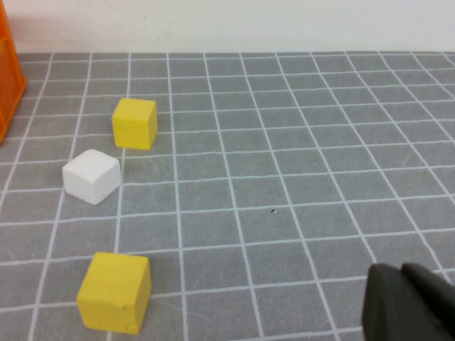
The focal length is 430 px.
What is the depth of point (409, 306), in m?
0.091
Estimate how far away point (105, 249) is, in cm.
33.7
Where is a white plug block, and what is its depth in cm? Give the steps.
Location: (92, 177)
Edge pixels: (66, 164), (116, 187)
Size in the image = √((116 - 66)² + (187 - 164)²) = 55 px
Actual size ≈ 4.6 cm
Distance = focal length · actual size / size in the image = 430 · 4.6 / 55 = 36.0 cm
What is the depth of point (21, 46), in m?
0.572
